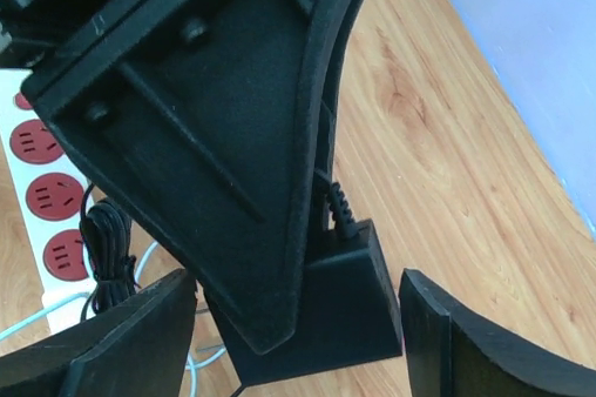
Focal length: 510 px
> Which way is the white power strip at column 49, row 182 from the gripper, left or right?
Left
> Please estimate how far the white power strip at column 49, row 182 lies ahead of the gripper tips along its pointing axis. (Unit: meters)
0.162 m
